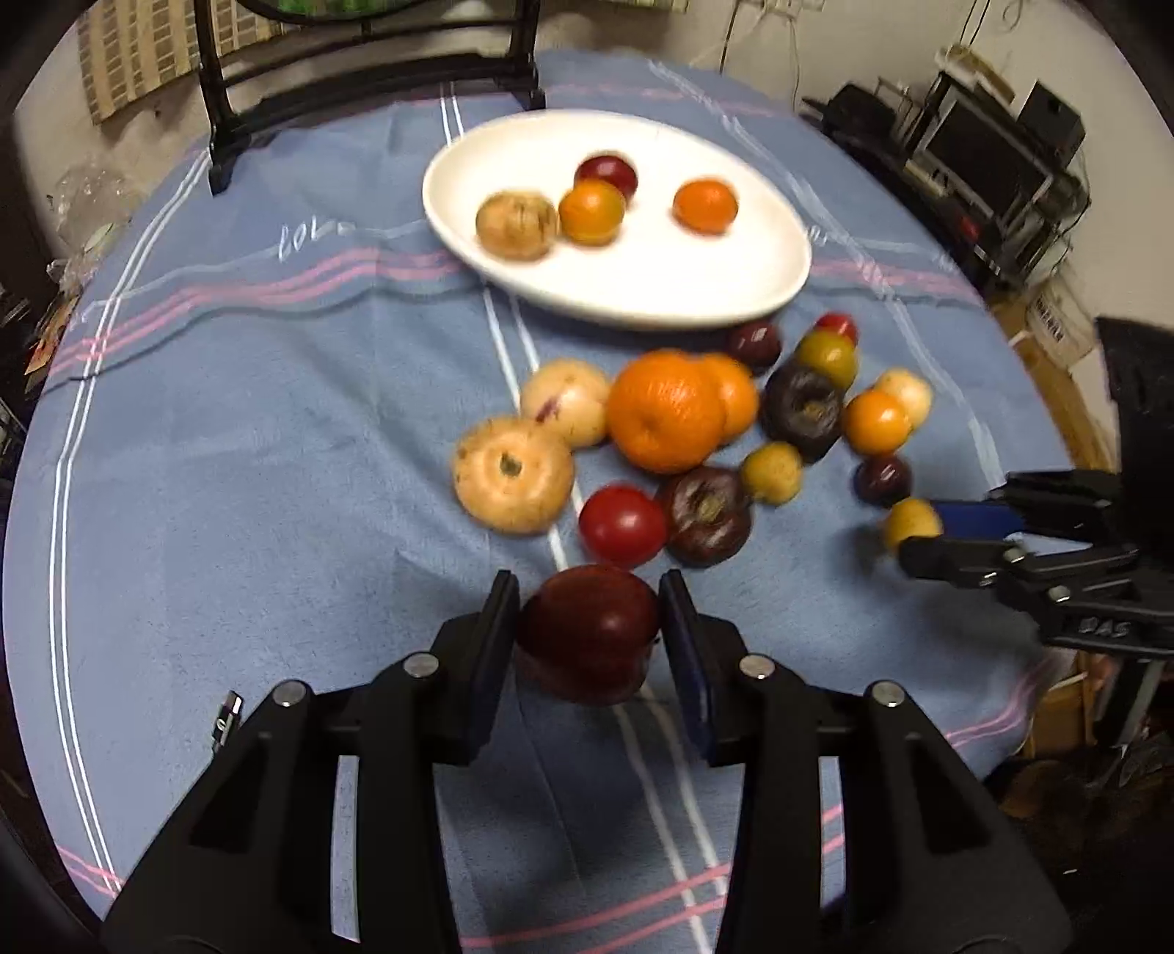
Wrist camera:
### In the photo, is the dark red fruit located at x=587, y=631 further right or further left than the blue striped cloth located at x=257, y=440?
Right.

### If the gripper picked up the dark red fruit located at x=587, y=631, would it bring it closer to the camera or farther from the camera to place it at the blue striped cloth located at x=257, y=440?
Farther.

### Regarding the picture, is the blue striped cloth located at x=257, y=440 down or up from the dark red fruit located at x=587, y=631?
Up.

### Fingers open to 7 centimeters. Is the dark red fruit located at x=587, y=631 too wide for them? True or false?
False.

